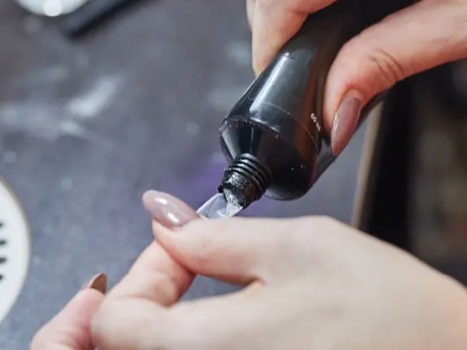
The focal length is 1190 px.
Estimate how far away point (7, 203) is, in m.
0.416
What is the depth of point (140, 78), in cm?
47.2
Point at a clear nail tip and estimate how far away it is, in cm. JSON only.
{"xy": [220, 206], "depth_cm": 36.7}
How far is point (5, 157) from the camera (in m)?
0.434
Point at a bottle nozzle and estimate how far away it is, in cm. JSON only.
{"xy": [245, 180], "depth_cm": 35.5}
